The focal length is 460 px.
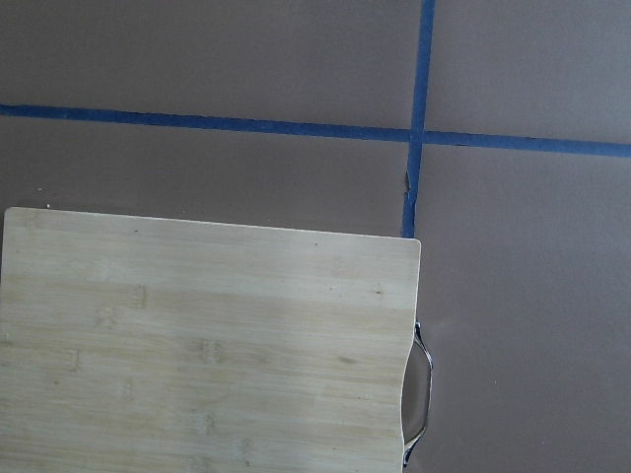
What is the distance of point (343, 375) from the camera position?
1.197 ft

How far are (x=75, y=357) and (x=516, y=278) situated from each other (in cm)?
36.3

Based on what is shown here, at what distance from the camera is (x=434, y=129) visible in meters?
0.37

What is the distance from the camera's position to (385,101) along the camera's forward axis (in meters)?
0.37

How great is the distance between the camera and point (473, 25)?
36.6 centimetres

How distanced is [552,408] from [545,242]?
13.6 cm

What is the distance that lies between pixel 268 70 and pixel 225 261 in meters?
0.16

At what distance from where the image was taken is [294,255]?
1.198 feet

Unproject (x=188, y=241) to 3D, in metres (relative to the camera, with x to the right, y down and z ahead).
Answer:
(-0.103, 0.006, 0.368)

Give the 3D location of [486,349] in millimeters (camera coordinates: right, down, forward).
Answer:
(138, 93, 372)

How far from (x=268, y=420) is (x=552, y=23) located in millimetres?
392

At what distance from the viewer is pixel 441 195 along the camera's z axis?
1.215 ft

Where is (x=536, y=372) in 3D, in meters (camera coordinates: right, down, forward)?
(0.179, 0.113, 0.371)

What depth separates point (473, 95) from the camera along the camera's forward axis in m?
0.37

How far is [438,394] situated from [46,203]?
36.2 cm

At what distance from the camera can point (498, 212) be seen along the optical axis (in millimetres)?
369

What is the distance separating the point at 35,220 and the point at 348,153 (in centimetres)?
26.0

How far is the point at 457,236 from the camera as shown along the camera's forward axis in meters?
0.37
